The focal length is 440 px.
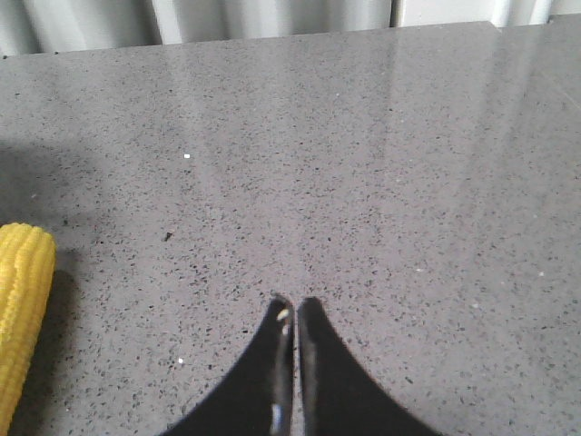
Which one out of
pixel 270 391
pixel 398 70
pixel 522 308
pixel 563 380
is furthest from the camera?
pixel 398 70

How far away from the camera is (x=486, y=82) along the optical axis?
0.451m

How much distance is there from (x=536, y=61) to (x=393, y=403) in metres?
0.517

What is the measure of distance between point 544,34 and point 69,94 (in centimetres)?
54.5

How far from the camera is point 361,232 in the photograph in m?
0.300

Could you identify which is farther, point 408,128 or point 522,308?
point 408,128

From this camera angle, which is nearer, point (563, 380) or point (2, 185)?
point (563, 380)

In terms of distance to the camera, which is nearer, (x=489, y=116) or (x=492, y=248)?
(x=492, y=248)

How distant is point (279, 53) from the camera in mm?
526

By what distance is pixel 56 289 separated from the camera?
27.4cm

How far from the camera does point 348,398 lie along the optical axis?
70mm

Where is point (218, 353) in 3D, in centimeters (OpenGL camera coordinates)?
(-4.0, -7.7, -23.6)

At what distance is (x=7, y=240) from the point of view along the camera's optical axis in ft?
0.818

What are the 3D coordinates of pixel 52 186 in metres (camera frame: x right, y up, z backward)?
(-0.189, 0.017, -0.350)

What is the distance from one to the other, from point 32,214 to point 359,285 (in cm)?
24.2

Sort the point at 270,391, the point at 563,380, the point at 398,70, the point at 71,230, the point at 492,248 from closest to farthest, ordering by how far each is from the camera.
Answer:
the point at 270,391 → the point at 563,380 → the point at 492,248 → the point at 71,230 → the point at 398,70

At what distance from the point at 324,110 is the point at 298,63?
11.0 cm

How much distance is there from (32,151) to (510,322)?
391 mm

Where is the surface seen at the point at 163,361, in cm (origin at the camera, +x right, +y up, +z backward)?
(-6.8, -8.0, -23.4)

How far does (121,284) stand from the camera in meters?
0.274

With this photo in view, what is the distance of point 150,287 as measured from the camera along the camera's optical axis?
0.890ft

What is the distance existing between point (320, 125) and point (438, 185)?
0.123 meters

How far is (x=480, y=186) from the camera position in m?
0.330
